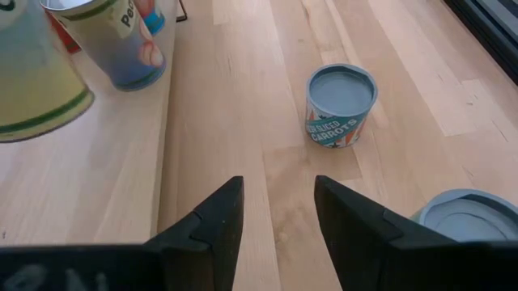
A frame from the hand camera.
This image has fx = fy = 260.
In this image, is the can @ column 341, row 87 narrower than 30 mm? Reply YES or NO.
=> NO
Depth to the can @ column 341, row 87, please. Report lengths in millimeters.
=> approx. 255 mm
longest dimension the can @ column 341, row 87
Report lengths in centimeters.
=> approx. 8 cm
